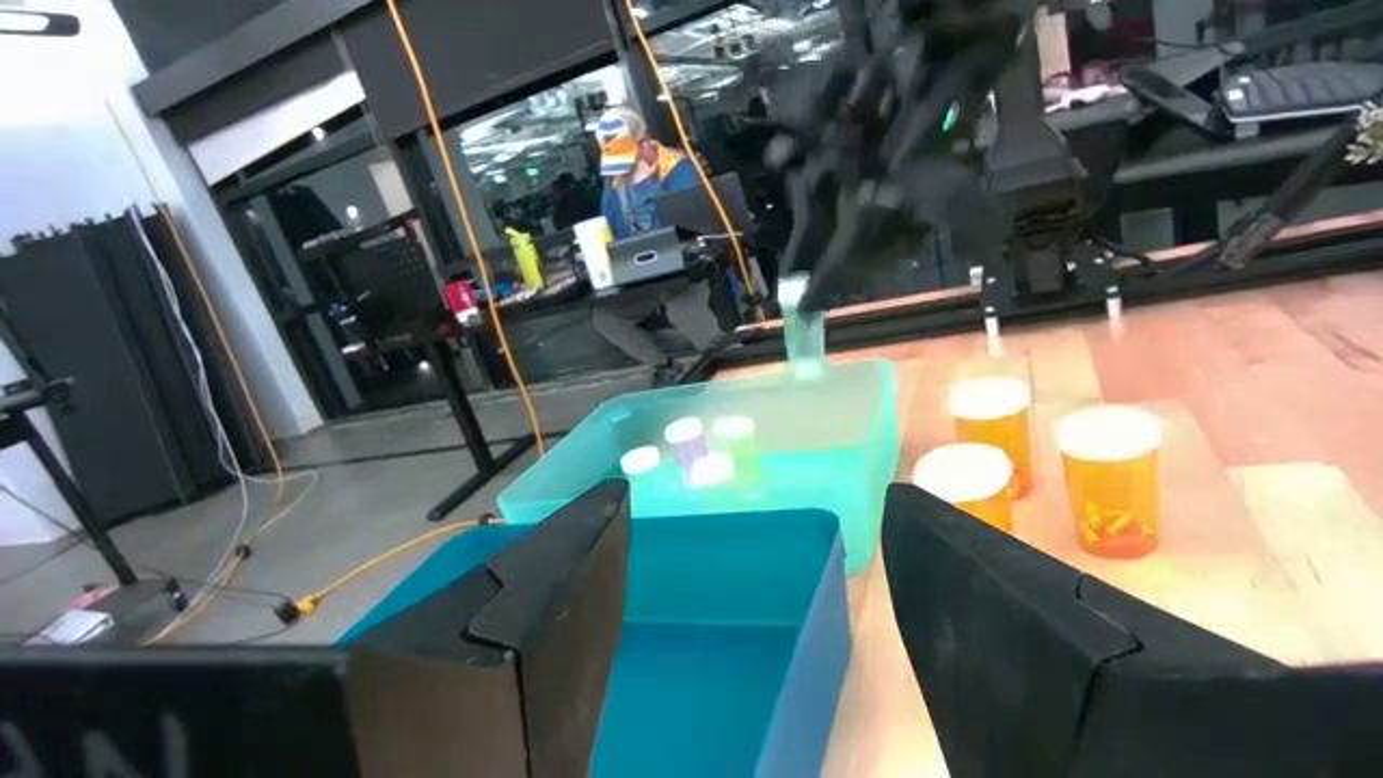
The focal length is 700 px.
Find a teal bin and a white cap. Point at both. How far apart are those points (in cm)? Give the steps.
Teal bin: at (813, 461), depth ≈ 55.1 cm
White cap: at (962, 472), depth ≈ 36.7 cm
Offset in the image plane ≈ 4.9 cm
Depth offset = 55.1 − 36.7 = 18.4 cm
Distance = √(offset in the image plane² + depth offset²) = √(4.9² + 18.4²) = 19.0 cm
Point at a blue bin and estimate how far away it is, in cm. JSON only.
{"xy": [731, 660], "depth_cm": 37.6}
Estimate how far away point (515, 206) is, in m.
3.870
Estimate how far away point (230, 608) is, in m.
2.702
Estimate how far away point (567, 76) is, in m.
3.543
